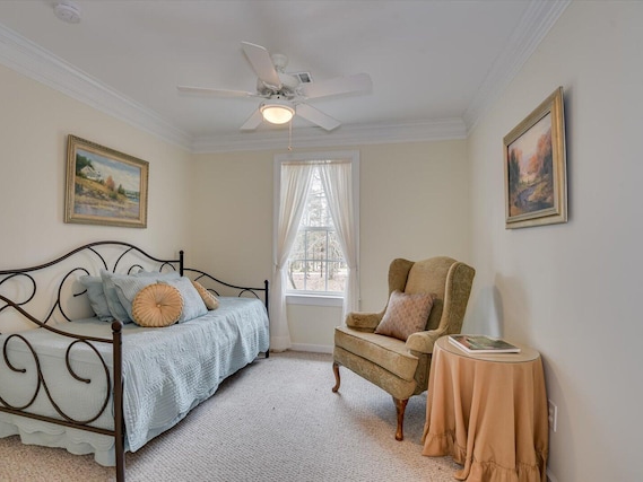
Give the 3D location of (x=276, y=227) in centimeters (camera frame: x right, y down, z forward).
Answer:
(-53, -16, 396)

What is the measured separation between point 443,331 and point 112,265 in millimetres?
2812

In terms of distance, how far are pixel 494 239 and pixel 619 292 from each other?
1.50 meters

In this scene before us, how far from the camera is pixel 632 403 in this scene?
1.28 meters

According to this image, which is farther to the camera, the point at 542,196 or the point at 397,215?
the point at 397,215

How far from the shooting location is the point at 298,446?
211cm

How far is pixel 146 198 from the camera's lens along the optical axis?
3.38m

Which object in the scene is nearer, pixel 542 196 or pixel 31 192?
pixel 542 196

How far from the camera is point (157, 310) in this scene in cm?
244

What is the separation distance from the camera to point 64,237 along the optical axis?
2546 millimetres

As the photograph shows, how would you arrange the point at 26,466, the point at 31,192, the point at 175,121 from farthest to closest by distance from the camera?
1. the point at 175,121
2. the point at 31,192
3. the point at 26,466

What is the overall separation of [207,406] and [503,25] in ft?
10.6

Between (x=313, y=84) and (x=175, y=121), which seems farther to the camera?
(x=175, y=121)

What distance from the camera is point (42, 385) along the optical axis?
1860 millimetres

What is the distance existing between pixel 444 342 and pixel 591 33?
5.42 ft

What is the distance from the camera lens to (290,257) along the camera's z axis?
4.06 meters

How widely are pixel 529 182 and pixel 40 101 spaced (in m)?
3.27

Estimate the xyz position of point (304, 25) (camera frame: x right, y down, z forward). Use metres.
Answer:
(-0.10, -1.27, 2.02)

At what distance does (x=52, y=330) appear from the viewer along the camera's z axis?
181 cm

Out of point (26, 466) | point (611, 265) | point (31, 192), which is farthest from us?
point (31, 192)

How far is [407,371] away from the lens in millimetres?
2205

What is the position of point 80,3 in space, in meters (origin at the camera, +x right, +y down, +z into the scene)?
(-1.31, -1.29, 1.81)

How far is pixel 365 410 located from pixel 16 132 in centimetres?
310
